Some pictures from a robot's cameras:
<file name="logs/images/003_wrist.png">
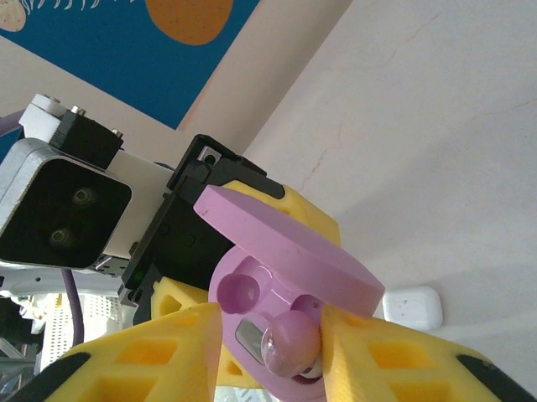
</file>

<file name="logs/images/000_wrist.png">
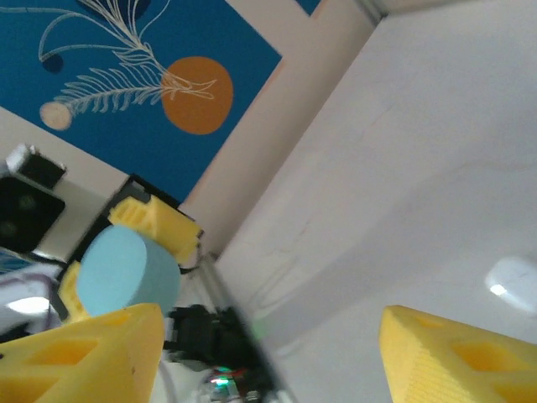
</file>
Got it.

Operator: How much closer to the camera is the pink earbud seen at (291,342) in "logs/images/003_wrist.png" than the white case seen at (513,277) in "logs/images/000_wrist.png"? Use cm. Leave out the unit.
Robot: 25.9
